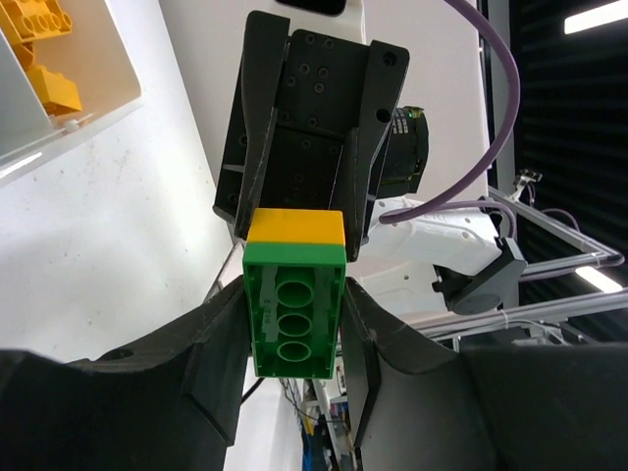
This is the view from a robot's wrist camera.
From the tips of the fingers, how far is it to the green brick at (292, 280) in inches?
About 1 inch from the green brick at (292, 280).

The yellow brick at (287, 226) closer than 0.6 inches to the fingertips? Yes or no?
no

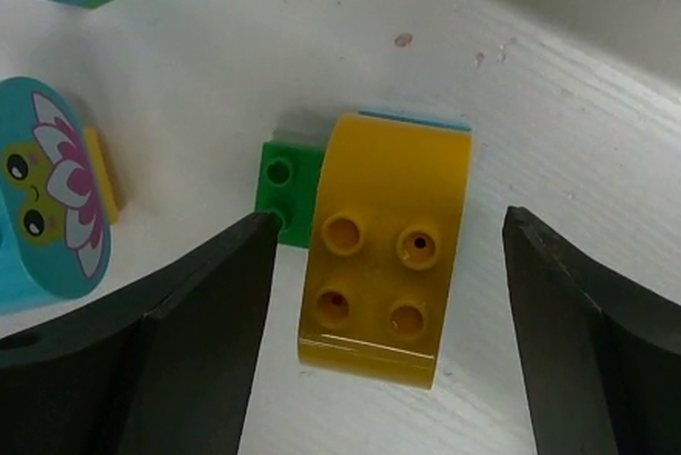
From the tips of the fingers, how far is it to the green lego at (288, 164) in inches?
About 2 inches from the green lego at (288, 164).

